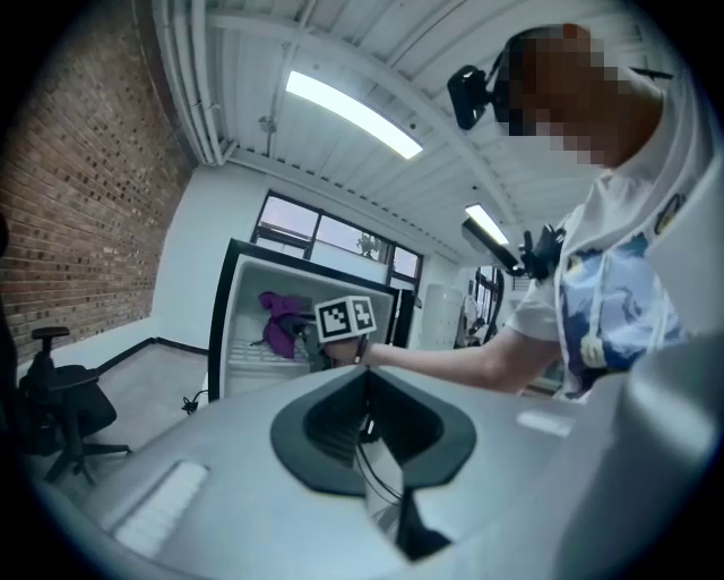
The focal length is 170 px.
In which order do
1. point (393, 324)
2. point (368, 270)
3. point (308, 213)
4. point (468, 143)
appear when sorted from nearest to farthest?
point (393, 324) < point (468, 143) < point (308, 213) < point (368, 270)

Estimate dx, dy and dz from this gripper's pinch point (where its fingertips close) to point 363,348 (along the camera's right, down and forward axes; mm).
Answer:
(-6, 52, 175)

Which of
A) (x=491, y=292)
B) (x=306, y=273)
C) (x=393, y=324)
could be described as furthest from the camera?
(x=491, y=292)

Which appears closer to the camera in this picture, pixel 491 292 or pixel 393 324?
pixel 393 324

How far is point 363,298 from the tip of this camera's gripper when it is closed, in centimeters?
19.4

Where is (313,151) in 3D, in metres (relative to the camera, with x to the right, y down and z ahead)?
(-0.567, -1.595, 1.663)

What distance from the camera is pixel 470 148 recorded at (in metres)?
1.068

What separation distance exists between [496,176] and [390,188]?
131.5cm

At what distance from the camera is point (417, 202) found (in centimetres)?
230.3

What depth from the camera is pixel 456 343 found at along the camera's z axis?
3374mm

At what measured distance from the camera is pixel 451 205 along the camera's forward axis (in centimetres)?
216.0

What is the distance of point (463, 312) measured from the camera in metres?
3.465

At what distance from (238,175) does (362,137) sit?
171.7cm

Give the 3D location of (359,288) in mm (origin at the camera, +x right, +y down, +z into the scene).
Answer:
(-6, 3, 347)

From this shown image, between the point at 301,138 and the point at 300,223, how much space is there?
120.4 centimetres

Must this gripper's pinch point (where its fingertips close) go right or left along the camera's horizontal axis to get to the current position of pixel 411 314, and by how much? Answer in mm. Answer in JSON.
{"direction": "right", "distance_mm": 111}

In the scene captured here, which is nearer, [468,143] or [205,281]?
[468,143]

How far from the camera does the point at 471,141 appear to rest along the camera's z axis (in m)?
1.092

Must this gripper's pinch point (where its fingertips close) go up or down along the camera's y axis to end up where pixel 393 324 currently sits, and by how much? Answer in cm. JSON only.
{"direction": "down", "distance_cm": 4.0}

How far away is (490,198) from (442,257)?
1937 millimetres

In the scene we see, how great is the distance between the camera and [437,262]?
3.525 meters

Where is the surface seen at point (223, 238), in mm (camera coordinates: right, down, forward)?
(-1762, -616, 1785)

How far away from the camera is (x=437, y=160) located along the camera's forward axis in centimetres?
146.4

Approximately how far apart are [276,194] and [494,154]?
273.7 centimetres

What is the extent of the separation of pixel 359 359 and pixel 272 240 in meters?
2.475

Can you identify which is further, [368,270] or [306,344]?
[368,270]

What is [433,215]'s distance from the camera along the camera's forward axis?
2.549m
